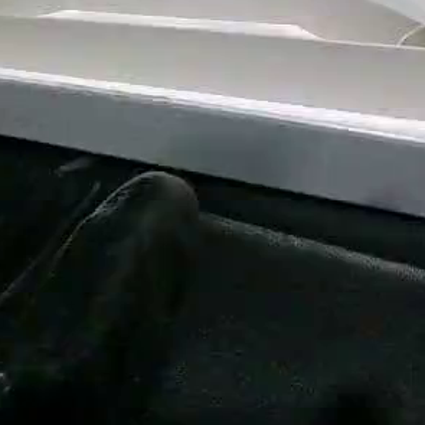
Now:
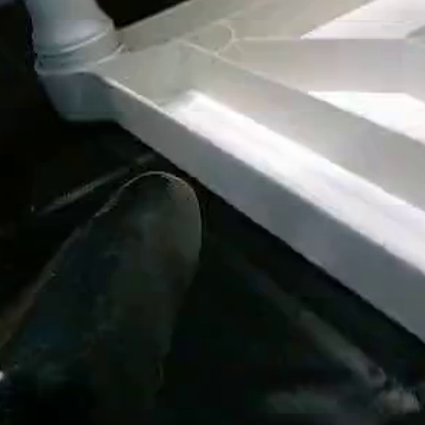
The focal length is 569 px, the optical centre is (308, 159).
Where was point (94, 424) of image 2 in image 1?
on the gripper
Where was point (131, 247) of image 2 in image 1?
on the gripper
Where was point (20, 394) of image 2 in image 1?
on the gripper
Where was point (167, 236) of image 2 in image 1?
on the gripper
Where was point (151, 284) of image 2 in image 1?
on the gripper
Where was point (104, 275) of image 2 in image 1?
on the gripper
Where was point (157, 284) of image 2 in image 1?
on the gripper
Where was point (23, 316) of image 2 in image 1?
on the gripper
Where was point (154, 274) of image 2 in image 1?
on the gripper
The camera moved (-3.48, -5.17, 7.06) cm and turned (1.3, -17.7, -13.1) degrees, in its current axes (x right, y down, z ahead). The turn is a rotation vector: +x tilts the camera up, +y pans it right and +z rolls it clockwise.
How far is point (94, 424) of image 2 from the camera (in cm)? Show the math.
Match in image 1: it moves with the camera, so can't triangulate
Depth ≈ 6.8 cm
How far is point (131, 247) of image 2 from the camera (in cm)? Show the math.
Match in image 1: it moves with the camera, so can't triangulate
Depth ≈ 7.9 cm
